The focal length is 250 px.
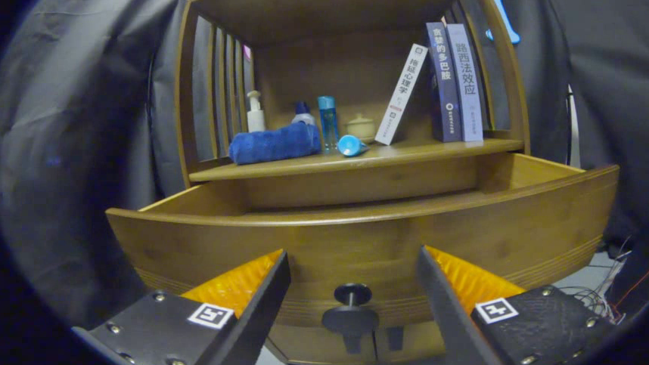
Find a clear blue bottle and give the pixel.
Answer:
(327, 121)

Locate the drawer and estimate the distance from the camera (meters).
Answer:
(364, 232), 0.160 meters

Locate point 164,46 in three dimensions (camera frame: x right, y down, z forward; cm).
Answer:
(-62.6, -54.7, 63.8)

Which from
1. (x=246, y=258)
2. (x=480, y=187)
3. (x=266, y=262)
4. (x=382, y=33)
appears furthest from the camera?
(x=382, y=33)

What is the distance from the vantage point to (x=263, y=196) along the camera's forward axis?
51.4 cm

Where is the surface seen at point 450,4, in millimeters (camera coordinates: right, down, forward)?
(295, -497, 389)

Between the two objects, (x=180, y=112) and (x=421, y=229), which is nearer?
(x=421, y=229)

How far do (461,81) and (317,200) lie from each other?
0.385 meters

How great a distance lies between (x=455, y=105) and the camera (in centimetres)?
39.3

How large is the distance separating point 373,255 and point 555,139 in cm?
102.8

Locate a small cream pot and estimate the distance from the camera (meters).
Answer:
(361, 127), 0.570 meters

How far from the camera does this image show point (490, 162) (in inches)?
14.70

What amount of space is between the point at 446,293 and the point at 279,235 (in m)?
0.115

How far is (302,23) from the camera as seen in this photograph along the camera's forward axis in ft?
1.723

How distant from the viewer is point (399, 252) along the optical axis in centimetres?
16.0

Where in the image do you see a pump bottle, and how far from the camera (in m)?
(254,111), 0.611 m

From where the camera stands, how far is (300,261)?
6.72 inches

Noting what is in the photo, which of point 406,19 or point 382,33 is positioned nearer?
point 406,19

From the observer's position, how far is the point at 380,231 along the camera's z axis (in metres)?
0.158

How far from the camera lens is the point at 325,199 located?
0.499 m

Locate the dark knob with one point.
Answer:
(353, 295)

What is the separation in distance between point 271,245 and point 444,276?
117mm

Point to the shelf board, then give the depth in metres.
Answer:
(424, 151), 0.336 metres
